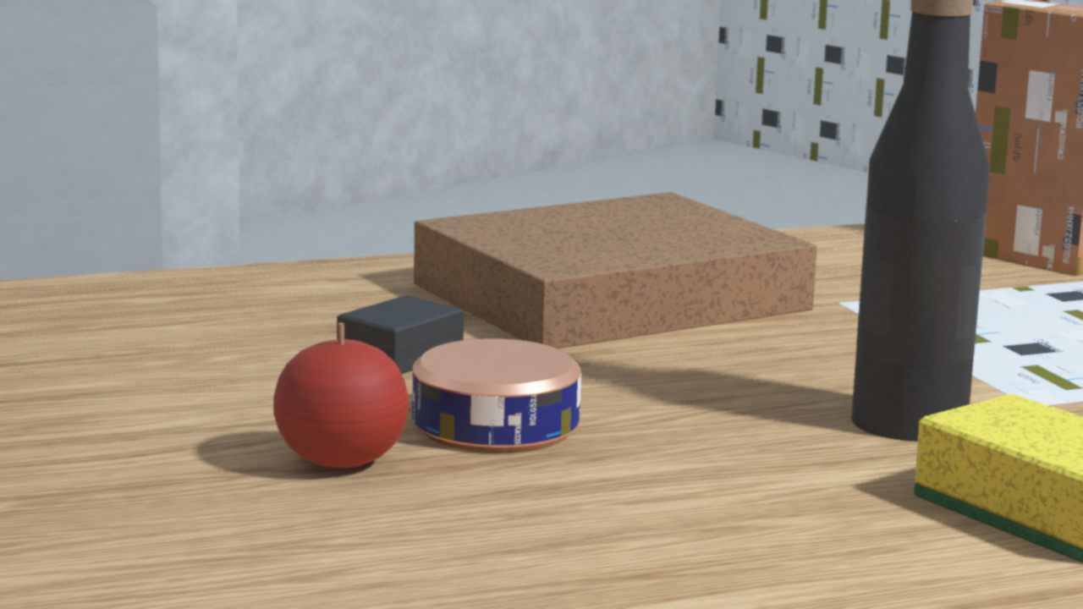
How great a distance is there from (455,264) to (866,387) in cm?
30.4

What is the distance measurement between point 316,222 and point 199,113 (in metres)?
0.91

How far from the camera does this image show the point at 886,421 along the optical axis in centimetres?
109.7

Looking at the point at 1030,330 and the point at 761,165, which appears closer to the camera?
the point at 1030,330

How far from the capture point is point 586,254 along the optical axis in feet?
4.18

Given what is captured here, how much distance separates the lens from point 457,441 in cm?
106.2

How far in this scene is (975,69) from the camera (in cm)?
504.4

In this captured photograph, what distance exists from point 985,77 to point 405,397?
577 millimetres

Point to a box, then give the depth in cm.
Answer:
(612,268), 124.6 cm

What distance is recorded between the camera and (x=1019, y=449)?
970 mm

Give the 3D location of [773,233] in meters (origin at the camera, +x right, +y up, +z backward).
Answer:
(0.144, 0.044, -1.336)

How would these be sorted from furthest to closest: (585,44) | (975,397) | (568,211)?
(585,44) → (568,211) → (975,397)

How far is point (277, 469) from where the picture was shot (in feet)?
3.39

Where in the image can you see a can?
(496, 395)

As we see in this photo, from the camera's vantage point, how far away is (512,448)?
106.1 centimetres

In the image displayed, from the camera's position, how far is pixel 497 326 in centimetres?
126.8

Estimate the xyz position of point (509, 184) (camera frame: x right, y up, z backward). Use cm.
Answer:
(-7.5, 28.2, -509.0)

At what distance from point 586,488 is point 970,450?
0.18 meters

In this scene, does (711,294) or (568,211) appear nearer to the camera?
(711,294)
